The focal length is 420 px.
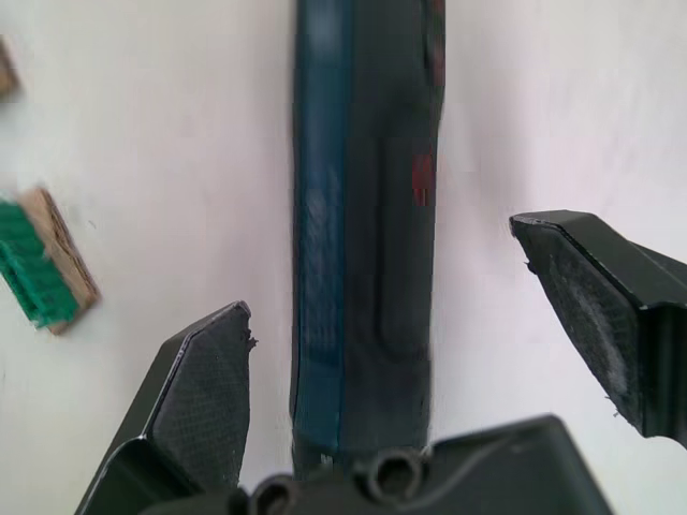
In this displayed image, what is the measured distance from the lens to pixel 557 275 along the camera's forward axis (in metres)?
0.084

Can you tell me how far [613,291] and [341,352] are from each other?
61 mm

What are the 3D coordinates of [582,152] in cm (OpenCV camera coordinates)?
(7.2, -3.1, 12.5)

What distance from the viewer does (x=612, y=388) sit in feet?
0.239

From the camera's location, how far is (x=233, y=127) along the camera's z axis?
0.437 ft

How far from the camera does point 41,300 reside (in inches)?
5.36

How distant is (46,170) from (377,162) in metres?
0.115

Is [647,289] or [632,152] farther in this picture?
[632,152]

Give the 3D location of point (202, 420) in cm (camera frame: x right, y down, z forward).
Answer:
(-2.6, 3.0, 7.5)

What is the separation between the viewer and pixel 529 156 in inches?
4.98

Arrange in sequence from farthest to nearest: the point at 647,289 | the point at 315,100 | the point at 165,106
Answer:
the point at 165,106, the point at 315,100, the point at 647,289

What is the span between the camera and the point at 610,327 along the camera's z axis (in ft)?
0.229

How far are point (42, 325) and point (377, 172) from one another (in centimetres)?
12.5

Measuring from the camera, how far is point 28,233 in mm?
136

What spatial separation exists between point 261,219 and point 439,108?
6.4 cm

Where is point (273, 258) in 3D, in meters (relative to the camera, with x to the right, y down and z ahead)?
(-0.023, 0.001, 0.136)

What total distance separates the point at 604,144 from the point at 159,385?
135 millimetres

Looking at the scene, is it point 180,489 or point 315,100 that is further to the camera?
point 315,100

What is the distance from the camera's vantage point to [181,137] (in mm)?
135

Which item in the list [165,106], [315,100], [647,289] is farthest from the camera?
[165,106]

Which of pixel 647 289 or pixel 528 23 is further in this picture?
pixel 528 23

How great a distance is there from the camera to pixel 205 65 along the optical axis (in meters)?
0.132

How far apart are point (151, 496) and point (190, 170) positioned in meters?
0.100
